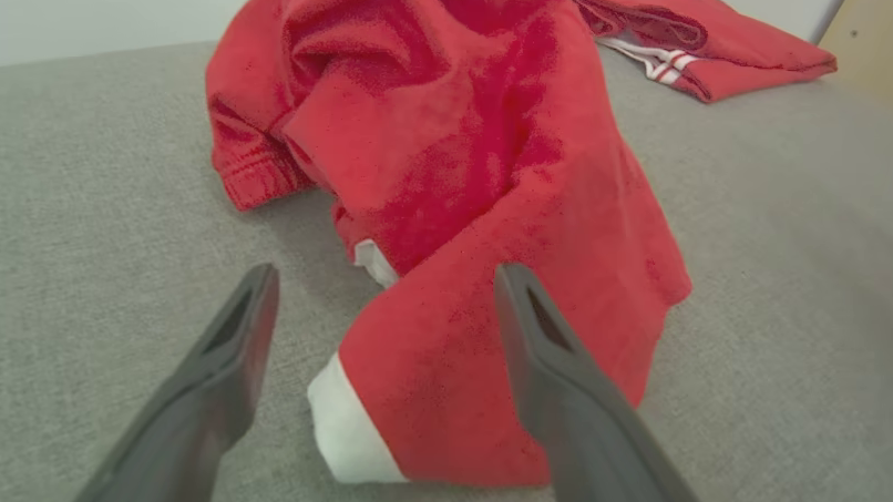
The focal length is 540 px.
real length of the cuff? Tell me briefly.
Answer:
Best guess, 2.9 centimeters.
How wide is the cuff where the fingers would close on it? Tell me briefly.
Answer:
I'd put it at 1.5 centimeters.
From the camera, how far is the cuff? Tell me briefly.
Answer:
That's 12.8 centimeters.
